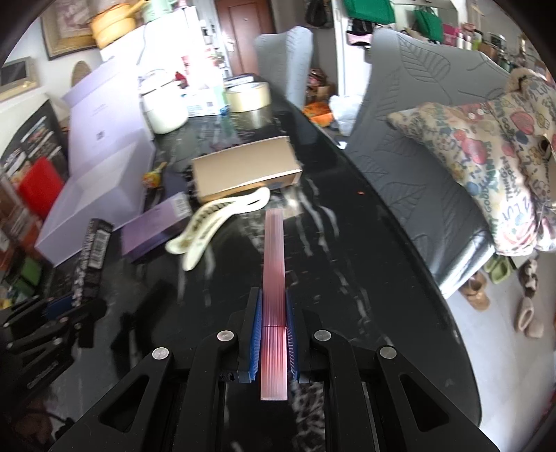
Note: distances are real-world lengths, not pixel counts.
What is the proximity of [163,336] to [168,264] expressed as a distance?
0.073 metres

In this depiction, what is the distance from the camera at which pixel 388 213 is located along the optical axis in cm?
19.3

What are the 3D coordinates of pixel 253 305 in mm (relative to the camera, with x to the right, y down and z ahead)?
(-9, 31, 95)

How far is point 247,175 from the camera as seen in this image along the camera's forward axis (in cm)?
19.4

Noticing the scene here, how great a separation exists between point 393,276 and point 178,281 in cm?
18.6

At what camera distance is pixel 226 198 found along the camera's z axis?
0.674 feet

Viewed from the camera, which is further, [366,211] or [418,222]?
[418,222]

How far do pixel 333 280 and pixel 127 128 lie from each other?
0.464m

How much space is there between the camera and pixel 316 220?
0.199 m

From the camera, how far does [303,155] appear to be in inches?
10.60

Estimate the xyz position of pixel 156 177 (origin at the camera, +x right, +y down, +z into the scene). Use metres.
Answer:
(-0.172, -0.088, 0.271)

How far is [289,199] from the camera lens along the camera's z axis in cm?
22.1

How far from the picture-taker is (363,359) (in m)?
0.063

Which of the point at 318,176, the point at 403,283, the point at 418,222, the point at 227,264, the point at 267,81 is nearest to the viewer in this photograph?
the point at 403,283

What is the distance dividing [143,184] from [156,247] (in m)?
0.139

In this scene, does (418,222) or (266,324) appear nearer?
(266,324)

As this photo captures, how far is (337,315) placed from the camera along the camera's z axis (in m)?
0.143

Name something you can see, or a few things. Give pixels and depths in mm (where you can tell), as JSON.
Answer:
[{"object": "floral cushion", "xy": [486, 146]}, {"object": "white pot", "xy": [163, 107], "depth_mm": 365}, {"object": "ribbed pink tube", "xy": [274, 264], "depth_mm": 133}, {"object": "lollipop", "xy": [152, 177], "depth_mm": 267}]
